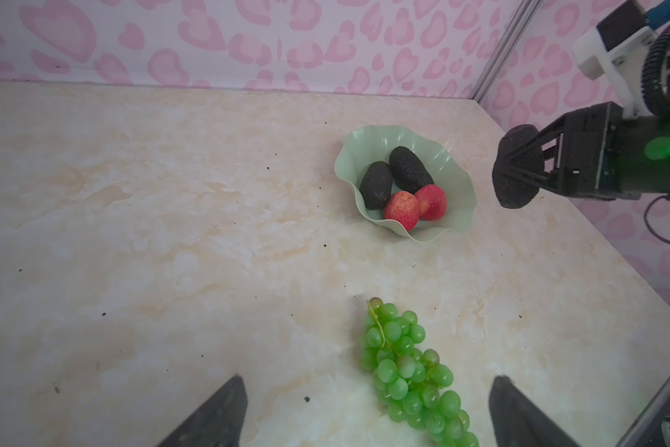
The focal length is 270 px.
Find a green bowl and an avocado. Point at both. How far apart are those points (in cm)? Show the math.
Green bowl: at (369, 144), depth ≈ 44.9 cm
Avocado: at (377, 181), depth ≈ 40.3 cm
Offset across the image ≈ 6.7 cm
Depth offset = 44.9 - 40.3 = 4.6 cm
Distance = sqrt(offset across the image^2 + depth offset^2) = sqrt(6.7^2 + 4.6^2) = 8.1 cm
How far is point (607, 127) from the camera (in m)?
0.206
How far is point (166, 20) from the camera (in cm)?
42.2
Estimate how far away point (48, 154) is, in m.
0.331
